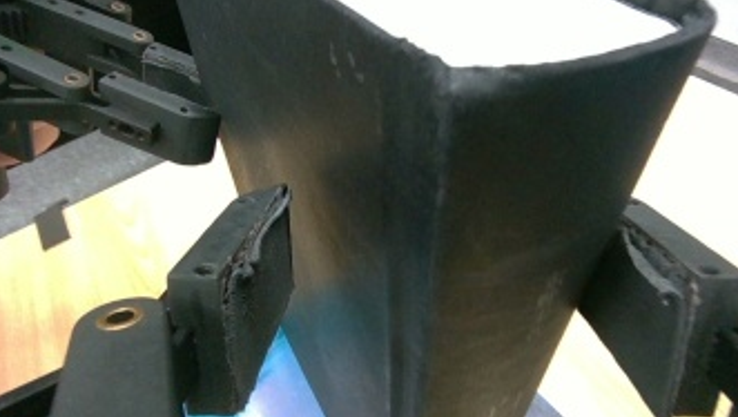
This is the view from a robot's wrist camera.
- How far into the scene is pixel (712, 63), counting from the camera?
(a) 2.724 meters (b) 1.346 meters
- b
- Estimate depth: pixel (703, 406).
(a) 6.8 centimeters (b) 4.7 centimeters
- a
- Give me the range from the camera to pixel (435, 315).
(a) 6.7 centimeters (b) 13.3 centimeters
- a
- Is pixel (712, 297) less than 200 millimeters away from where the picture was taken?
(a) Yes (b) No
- a
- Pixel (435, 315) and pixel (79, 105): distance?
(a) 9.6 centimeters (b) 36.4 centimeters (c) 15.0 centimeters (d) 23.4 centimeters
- c
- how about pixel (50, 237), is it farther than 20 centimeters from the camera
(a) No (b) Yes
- b
